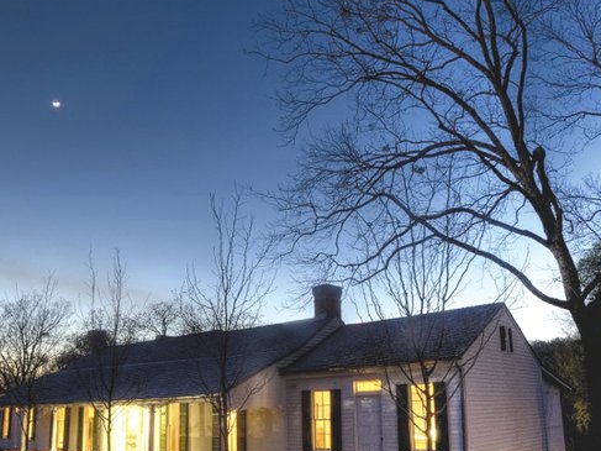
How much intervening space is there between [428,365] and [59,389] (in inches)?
687

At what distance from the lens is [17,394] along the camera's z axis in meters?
24.2

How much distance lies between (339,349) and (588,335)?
23.6 ft

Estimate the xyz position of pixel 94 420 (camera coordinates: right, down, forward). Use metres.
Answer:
(-8.29, 7.86, 21.33)

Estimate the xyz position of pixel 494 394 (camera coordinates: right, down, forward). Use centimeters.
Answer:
(555, 486, 1536)

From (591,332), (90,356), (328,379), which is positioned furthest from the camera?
(90,356)

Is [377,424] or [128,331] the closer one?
[377,424]

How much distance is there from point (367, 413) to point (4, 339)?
3188 cm

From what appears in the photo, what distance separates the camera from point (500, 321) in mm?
16861

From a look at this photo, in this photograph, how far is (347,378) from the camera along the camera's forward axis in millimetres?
15680

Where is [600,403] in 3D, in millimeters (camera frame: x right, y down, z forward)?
(7278, 4331, 13015)

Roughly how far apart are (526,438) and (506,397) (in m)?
1.91

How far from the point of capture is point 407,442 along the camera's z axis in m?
14.2

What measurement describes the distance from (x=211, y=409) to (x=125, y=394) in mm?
3826

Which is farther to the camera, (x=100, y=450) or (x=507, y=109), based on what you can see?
(x=100, y=450)

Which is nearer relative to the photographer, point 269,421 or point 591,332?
point 591,332

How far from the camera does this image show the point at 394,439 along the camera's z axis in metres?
14.5

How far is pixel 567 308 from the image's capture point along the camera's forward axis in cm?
1321

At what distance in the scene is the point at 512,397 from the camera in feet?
54.1

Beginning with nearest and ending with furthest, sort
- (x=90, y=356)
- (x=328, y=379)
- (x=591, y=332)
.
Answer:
(x=591, y=332)
(x=328, y=379)
(x=90, y=356)

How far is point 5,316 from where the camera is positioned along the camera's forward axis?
125 ft

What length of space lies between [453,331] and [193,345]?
12.1 meters

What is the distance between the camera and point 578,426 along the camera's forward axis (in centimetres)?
2419
